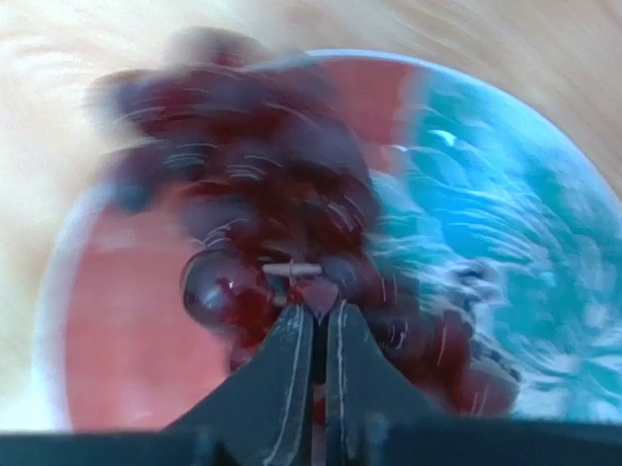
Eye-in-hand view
Query: What depth does the camera see point (x=476, y=18) at?
[1] 37 cm
[2] 26 cm
Result: 2
Query: Is point (x=69, y=282) in front of point (x=258, y=50), as seen from the camera?
[1] Yes
[2] No
Result: 1
Query: How far is point (x=580, y=105) from me, looking through this camera?
[1] 26 cm
[2] 7 cm
[3] 13 cm
[4] 4 cm
Result: 1
Query: Tell me the distance from the camera to point (x=93, y=236).
[1] 43 cm
[2] 146 cm
[3] 79 cm
[4] 23 cm
Result: 4
Query: How much distance separates the camera from point (x=600, y=8)?
[1] 68 cm
[2] 110 cm
[3] 42 cm
[4] 26 cm
Result: 4
Query: Report the depth value at point (x=607, y=147).
[1] 15 cm
[2] 9 cm
[3] 25 cm
[4] 5 cm
Result: 3
